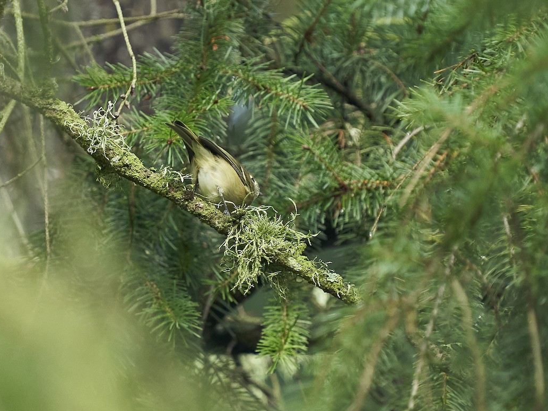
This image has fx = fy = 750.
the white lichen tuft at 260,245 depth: 0.607 metres.
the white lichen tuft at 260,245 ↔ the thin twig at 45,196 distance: 0.181 metres.
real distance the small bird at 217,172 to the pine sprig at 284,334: 0.166 metres.
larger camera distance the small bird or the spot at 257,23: The spot at 257,23.
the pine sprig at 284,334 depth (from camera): 0.622 metres.
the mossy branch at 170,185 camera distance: 0.597 metres.
